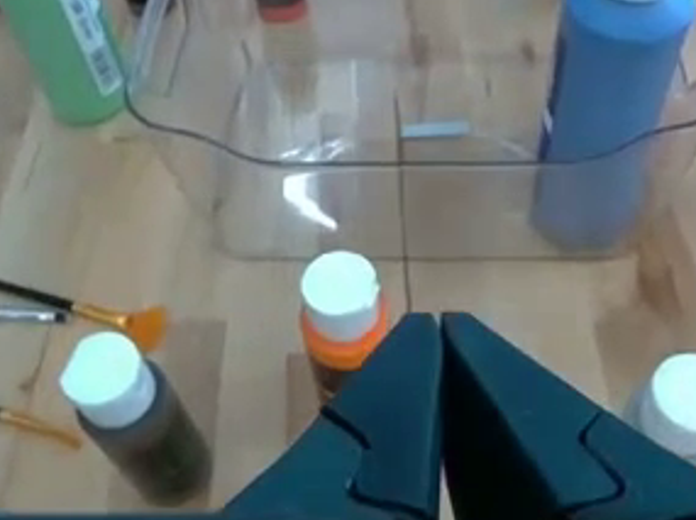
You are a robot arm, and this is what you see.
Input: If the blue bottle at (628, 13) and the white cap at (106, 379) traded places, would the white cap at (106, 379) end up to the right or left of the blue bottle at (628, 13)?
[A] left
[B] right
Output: B
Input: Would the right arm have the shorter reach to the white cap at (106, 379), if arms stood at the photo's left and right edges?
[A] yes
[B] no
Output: B
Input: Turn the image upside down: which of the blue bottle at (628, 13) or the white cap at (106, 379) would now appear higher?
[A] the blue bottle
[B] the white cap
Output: B
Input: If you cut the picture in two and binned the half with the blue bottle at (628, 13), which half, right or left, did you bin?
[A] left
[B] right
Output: B
